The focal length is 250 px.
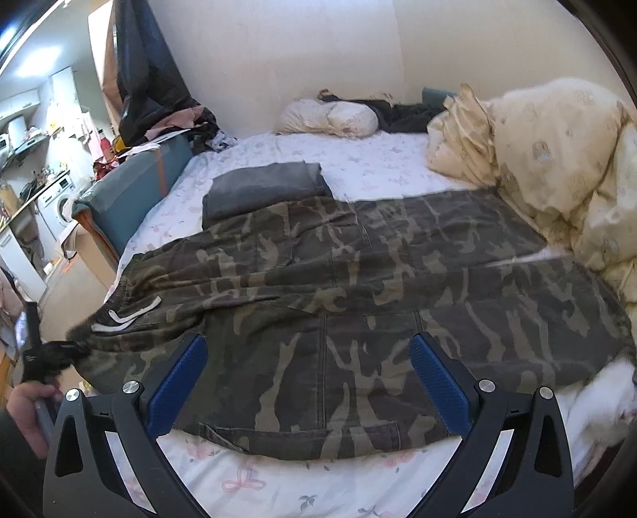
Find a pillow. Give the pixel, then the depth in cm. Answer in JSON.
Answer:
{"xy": [330, 117], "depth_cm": 102.7}

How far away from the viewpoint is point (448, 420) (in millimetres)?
64

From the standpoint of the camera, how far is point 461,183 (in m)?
0.56

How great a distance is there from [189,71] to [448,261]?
5.384 ft

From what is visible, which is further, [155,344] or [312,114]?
[312,114]

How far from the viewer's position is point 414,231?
43.5 cm

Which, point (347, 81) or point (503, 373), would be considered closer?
point (503, 373)

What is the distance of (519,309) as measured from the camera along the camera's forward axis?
26.7 cm

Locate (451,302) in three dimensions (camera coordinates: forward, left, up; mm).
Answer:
(310, -204, -52)

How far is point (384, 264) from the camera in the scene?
37.5cm

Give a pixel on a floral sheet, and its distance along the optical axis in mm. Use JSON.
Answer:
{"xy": [358, 167], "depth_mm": 705}

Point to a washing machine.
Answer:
[55,207]

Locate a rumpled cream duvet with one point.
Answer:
(557, 159)

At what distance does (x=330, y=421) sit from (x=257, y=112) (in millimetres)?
1587

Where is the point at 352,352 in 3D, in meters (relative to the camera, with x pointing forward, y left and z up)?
(0.288, -0.053, -0.106)

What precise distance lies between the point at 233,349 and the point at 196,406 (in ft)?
0.31

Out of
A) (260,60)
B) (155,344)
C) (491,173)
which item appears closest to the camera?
(155,344)

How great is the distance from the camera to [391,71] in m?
1.20

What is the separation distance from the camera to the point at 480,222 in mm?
429

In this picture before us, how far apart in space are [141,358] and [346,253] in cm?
37.5

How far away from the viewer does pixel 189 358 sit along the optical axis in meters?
0.09
